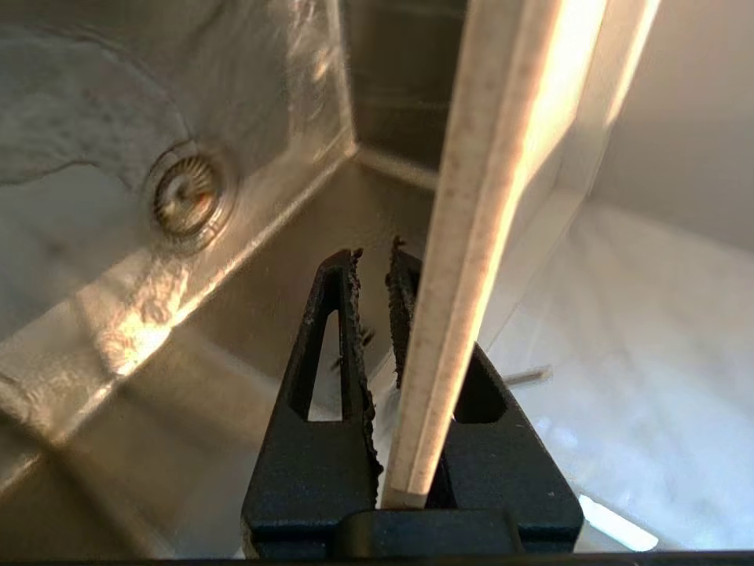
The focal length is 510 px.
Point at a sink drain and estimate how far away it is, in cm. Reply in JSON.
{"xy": [191, 181], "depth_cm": 46.8}
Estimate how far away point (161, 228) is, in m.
0.462
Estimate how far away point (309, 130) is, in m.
0.570
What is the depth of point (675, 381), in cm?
54.2
